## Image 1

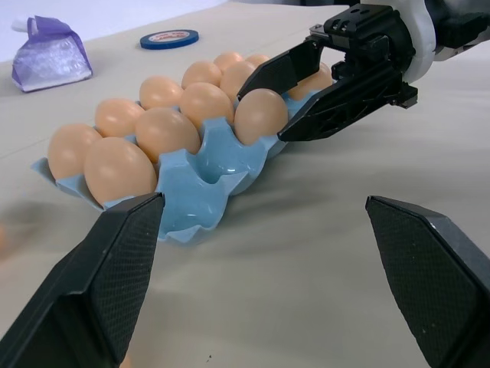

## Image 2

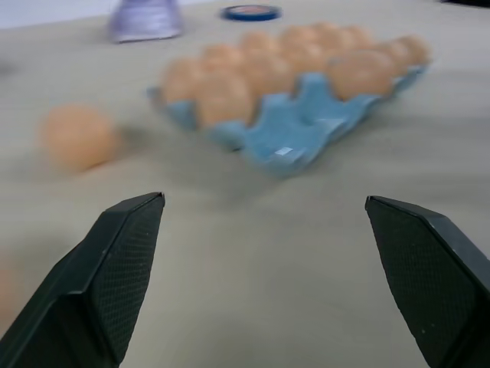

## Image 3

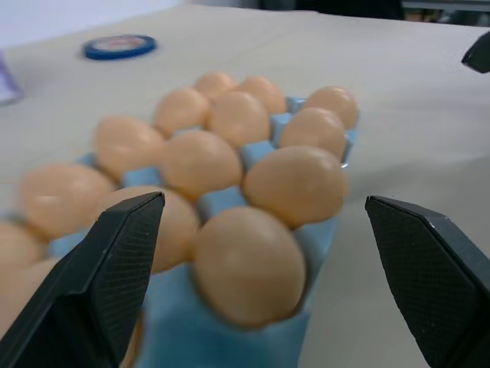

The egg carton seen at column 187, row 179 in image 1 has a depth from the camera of seven inches.
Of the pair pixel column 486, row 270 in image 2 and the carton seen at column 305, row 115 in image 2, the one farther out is the carton seen at column 305, row 115 in image 2.
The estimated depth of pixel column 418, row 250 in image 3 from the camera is three inches.
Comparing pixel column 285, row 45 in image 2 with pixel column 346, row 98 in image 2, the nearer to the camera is pixel column 346, row 98 in image 2.
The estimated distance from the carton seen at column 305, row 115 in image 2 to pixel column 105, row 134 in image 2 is five inches.
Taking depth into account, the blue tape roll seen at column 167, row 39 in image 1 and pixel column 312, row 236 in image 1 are twenty-three inches apart.
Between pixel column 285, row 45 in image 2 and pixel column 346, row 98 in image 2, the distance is three inches.
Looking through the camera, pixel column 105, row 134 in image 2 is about eight inches away.
